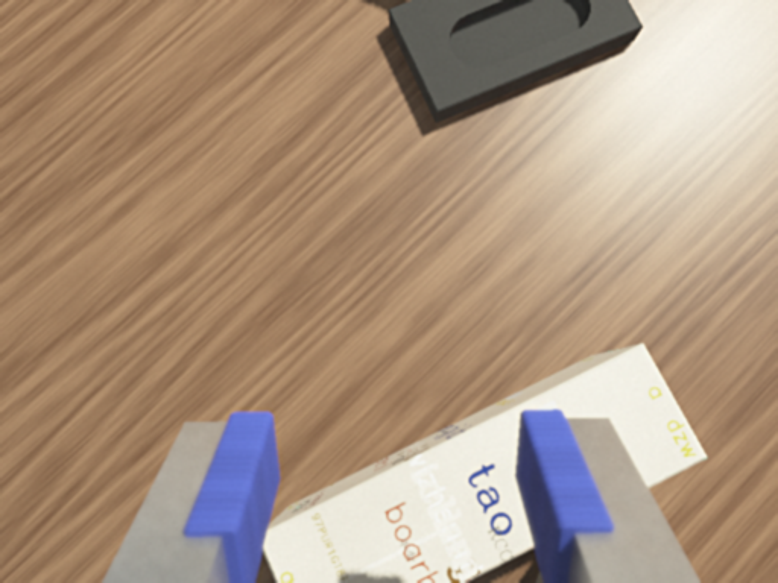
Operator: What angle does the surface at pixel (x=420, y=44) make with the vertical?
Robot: 90 deg
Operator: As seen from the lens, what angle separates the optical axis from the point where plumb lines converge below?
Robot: 10 deg
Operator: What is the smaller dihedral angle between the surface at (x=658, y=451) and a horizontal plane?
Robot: 0 deg
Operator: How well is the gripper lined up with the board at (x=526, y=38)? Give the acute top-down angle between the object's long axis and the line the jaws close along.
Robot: 23 deg
